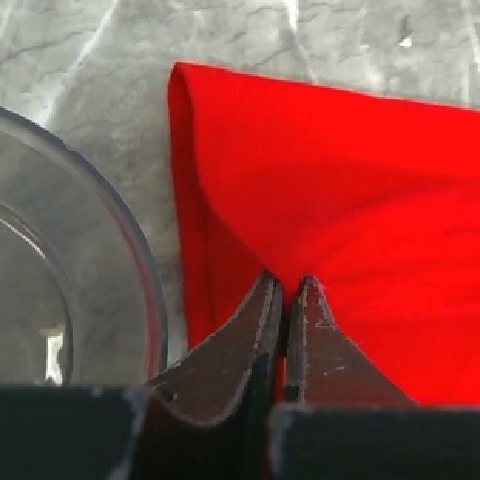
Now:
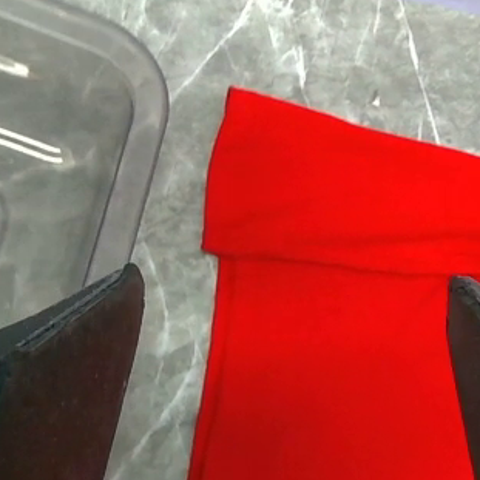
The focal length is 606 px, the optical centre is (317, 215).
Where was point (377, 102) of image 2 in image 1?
[407, 42]
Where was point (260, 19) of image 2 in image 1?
out of view
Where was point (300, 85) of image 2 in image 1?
[291, 26]
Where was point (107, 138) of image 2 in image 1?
out of view
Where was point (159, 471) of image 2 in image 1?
out of view
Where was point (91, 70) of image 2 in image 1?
out of view
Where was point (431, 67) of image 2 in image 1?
out of view
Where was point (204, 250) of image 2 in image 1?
hidden
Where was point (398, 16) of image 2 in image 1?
out of view
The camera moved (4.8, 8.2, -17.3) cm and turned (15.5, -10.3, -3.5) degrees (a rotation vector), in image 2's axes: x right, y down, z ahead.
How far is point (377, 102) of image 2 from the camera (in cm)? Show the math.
Match in image 1: (407, 42)
Lens distortion: small
Corrected for the turn = (407, 42) rotated by (-15.5, 10.3, 3.5) degrees = (523, 216)
Parallax in x = 523 - 377 = 146 px
Pixels from centre = 523 - 317 = 206 px
Depth = (focal length * move right - pixels from centre * move ahead) / parallax = (606 * 4.8 - 206 * (-17.3)) / 146 = (2908.8 - (-3563.8)) / 146 = 6472.6 / 146 = 44.3 cm
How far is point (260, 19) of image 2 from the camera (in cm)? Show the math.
Match in image 1: out of view, so can't triangulate
Depth ~ 41.8 cm
